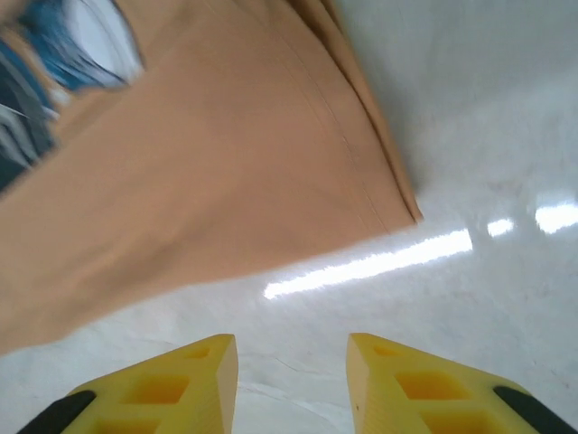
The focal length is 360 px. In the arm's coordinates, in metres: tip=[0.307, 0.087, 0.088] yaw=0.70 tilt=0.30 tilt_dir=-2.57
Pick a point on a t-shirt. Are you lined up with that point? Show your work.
T-shirt: pixel (208, 164)
Where the gripper would land: (339, 229)
Gap right in the image ≈ -0.062 m
Gap up in the image ≈ 0.026 m
Image right, in the arm's axes = (cos(yaw), sin(yaw)) = (cos(0.70), sin(0.70)) = (0.765, 0.644)
Image up, in the arm's axes = (-sin(yaw), cos(yaw)) = (-0.644, 0.765)
Move = gap right × image right + gap up × image up = -0.062 × (0.765, 0.644) + 0.026 × (-0.644, 0.765) = (-0.064, -0.020) m
New position = tip + move = (0.307, 0.087) + (-0.064, -0.020) = (0.243, 0.067) m
Distance to move = √((-0.064)² + (-0.020)²) = 0.067 m
Lined up (within 0.02 m)? 0.067 ≥ 0.02, so no
